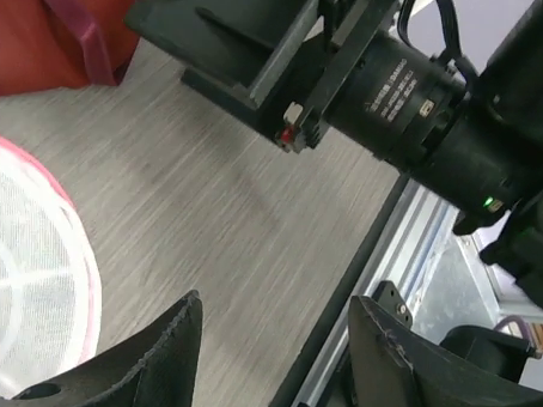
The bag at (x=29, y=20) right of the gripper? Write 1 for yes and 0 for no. 0
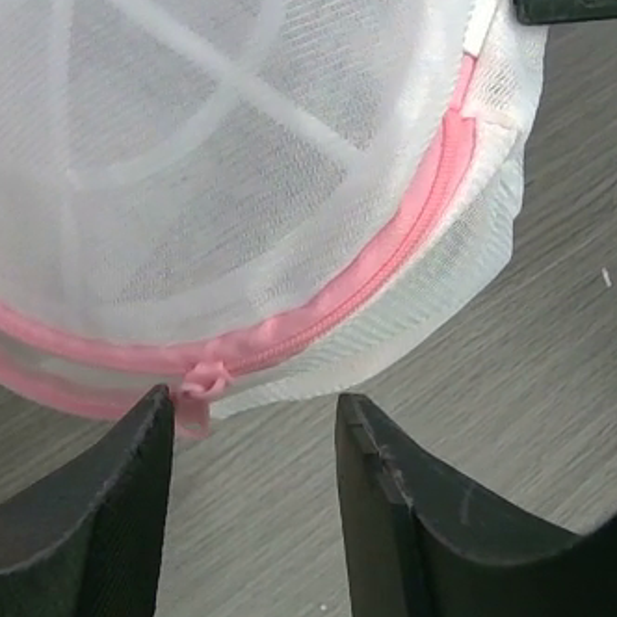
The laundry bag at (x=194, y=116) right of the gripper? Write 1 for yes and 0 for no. 0
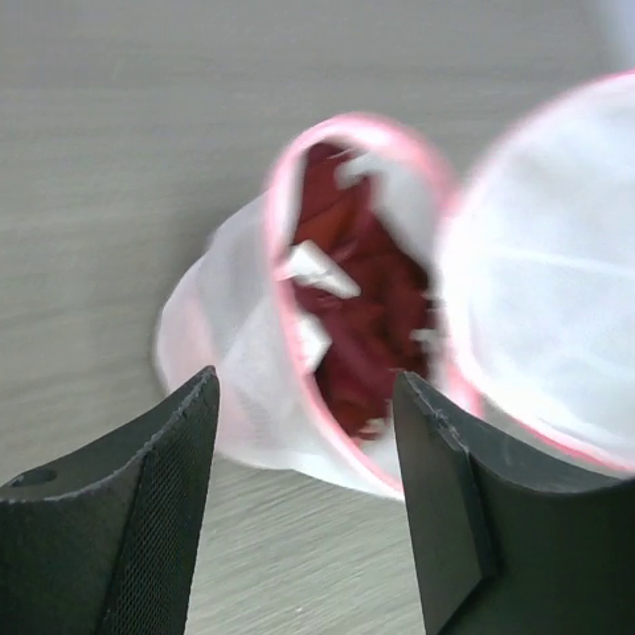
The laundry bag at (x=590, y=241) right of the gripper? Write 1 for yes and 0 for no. 1
